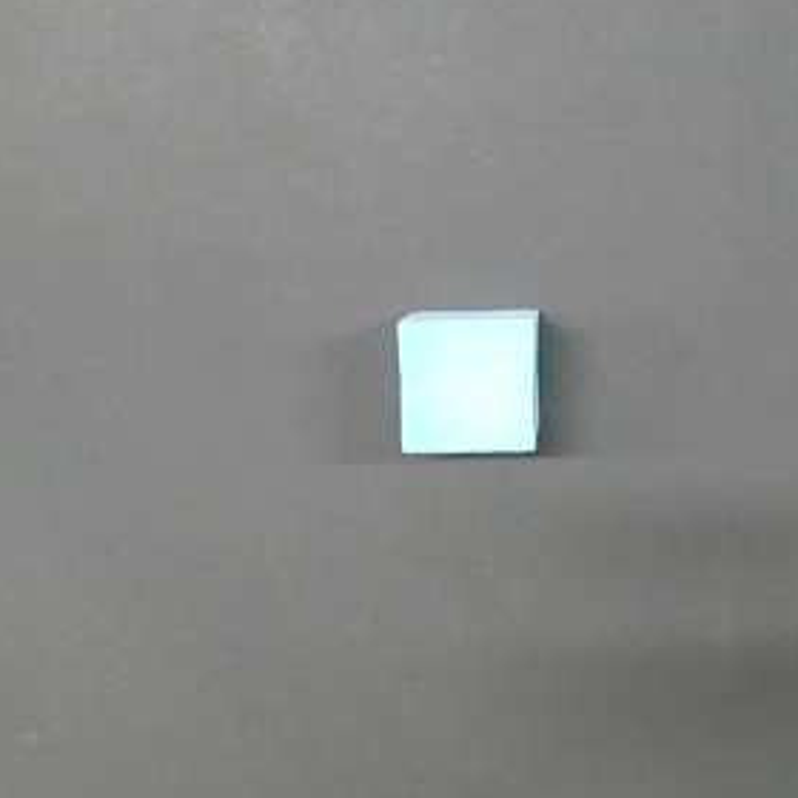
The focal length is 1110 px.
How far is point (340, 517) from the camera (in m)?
0.57
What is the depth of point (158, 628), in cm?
58.6
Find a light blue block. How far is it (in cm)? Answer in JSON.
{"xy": [465, 360], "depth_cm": 49.5}
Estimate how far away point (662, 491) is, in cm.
55.5
